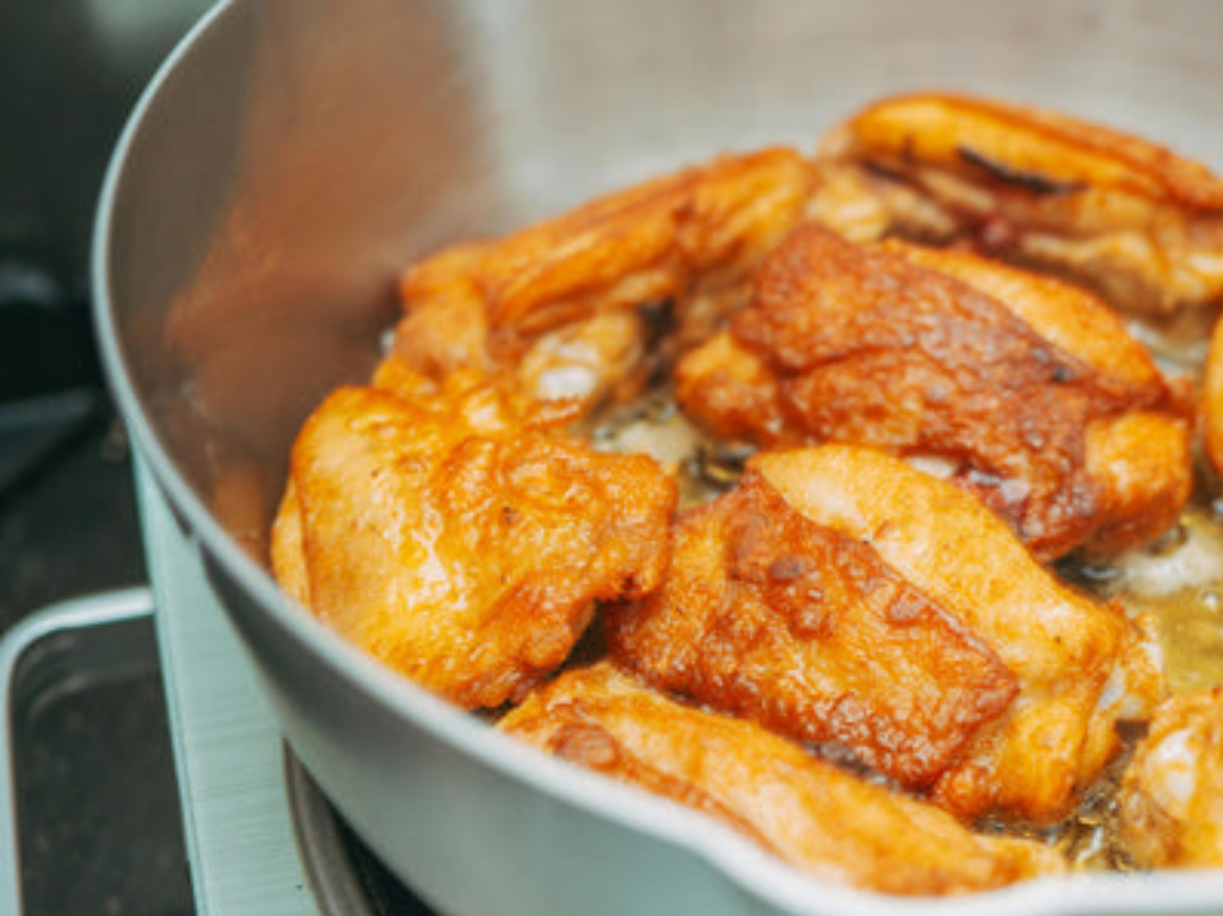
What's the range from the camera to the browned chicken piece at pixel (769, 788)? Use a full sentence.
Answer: The distance between the lens and the browned chicken piece at pixel (769, 788) is 360mm.
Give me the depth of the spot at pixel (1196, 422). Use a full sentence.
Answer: The distance from the camera to the spot at pixel (1196, 422) is 475mm.
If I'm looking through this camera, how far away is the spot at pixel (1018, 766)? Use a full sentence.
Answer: The spot at pixel (1018, 766) is at a depth of 396mm.
